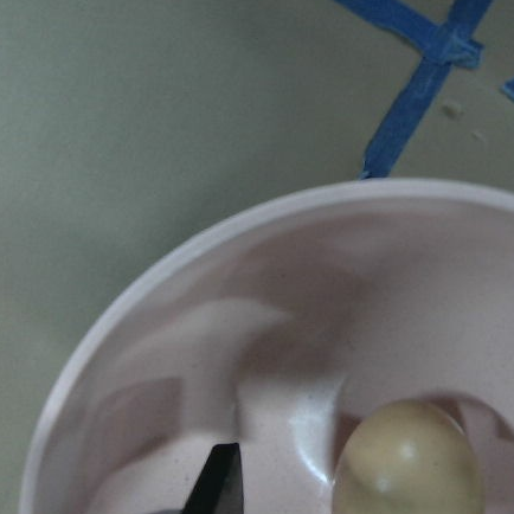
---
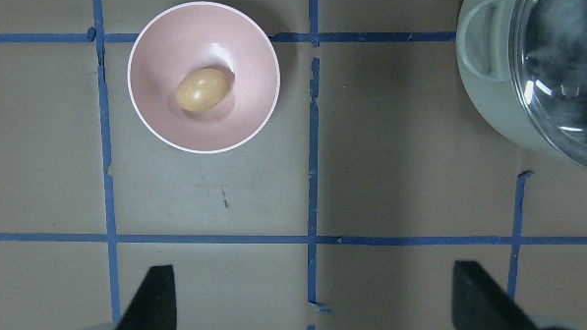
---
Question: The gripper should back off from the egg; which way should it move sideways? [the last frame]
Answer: right

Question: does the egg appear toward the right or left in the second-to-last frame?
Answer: right

